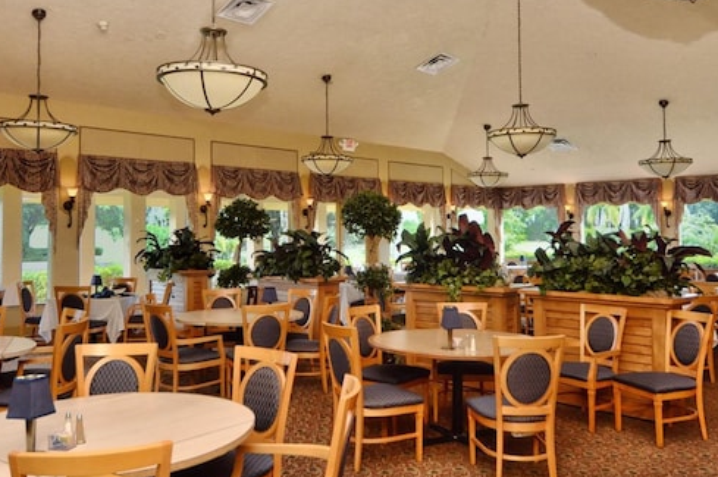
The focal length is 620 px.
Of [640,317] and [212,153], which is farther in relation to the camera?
[212,153]

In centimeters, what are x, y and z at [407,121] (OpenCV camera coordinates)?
(94, -228, 1197)

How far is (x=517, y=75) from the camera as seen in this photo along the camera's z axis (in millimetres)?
10119

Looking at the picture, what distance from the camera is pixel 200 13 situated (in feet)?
23.5

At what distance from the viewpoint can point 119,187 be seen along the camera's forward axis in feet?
31.6

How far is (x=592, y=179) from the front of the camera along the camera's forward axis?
46.6 ft

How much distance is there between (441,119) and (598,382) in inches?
332

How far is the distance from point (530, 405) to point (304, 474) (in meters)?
1.44

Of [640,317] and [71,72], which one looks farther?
[71,72]

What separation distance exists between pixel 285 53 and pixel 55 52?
2.90 meters

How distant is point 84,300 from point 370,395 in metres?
4.90

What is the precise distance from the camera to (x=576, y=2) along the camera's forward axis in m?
7.88

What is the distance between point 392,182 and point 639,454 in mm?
9633

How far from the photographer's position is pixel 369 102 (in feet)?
35.0

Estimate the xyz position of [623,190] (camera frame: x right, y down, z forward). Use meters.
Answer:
(5.89, -1.08, 13.74)

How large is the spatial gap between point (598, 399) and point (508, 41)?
233 inches

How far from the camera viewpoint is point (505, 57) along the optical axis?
31.7 ft

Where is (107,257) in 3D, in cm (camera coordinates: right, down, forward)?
(-464, 35, 1139)

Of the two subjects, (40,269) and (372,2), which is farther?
(40,269)

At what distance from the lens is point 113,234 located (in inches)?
453

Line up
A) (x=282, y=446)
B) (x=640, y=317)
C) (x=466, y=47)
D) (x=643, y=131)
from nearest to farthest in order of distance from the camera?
(x=282, y=446)
(x=640, y=317)
(x=466, y=47)
(x=643, y=131)

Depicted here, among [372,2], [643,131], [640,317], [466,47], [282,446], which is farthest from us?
[643,131]

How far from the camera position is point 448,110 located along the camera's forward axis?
1189 cm
